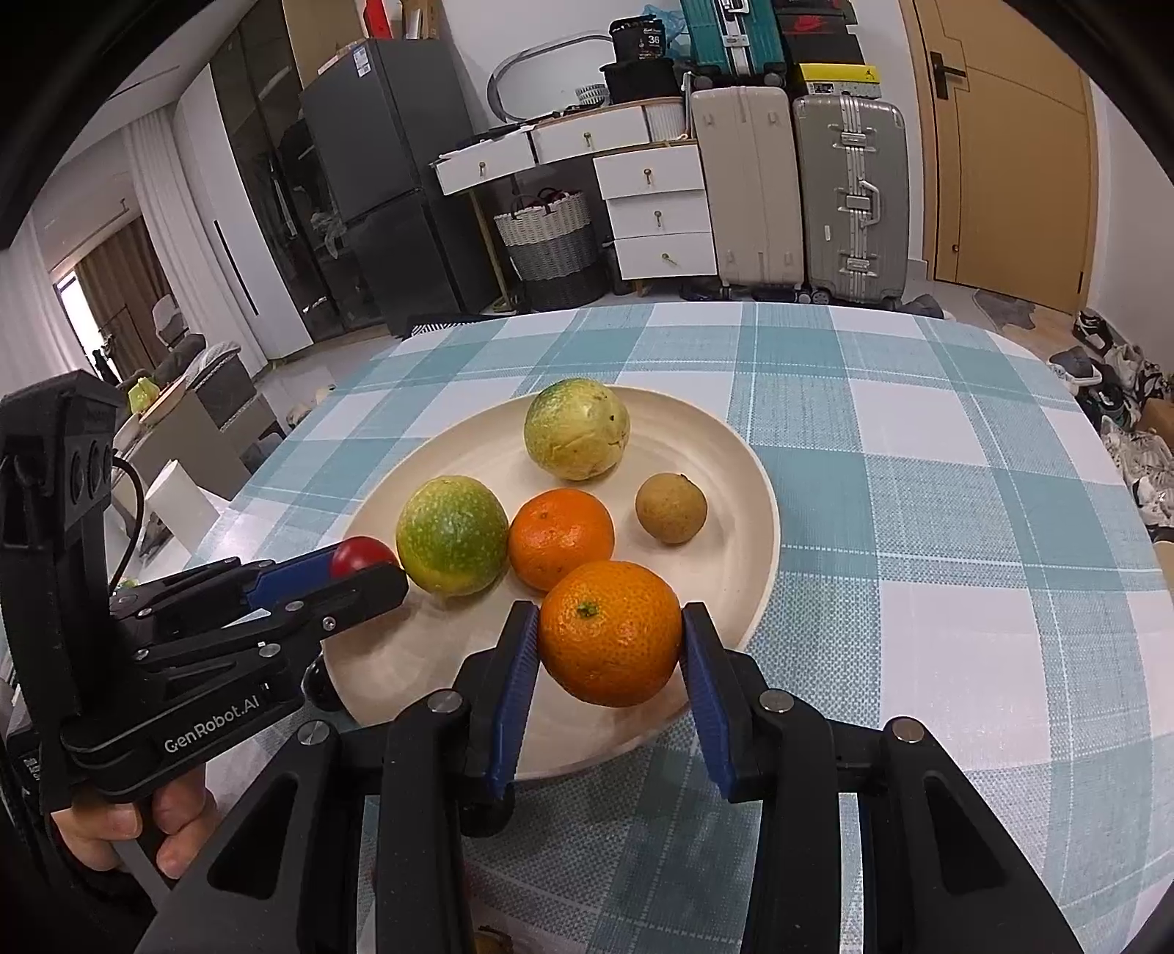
> Looking from the camera, where would a wedge on the red tomato at (x=356, y=555) stop it from drifting sideways into the small brown fruit at (x=670, y=505), left or right?
right
> For a vector drawn from the red tomato at (x=356, y=555) to the small brown fruit at (x=670, y=505) in image coordinates, does its horizontal component point left or right?
right
